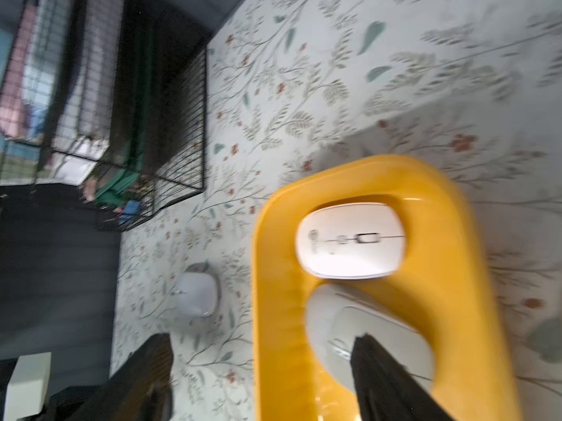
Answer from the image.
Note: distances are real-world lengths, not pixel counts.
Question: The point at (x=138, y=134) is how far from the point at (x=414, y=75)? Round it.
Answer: 38 centimetres

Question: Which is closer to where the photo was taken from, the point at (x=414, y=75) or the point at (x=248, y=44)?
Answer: the point at (x=414, y=75)

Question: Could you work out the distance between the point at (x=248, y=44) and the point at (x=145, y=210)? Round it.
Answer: 41 centimetres

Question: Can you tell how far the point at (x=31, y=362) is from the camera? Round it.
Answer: 19 centimetres

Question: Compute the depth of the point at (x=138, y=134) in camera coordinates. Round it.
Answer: 39 centimetres

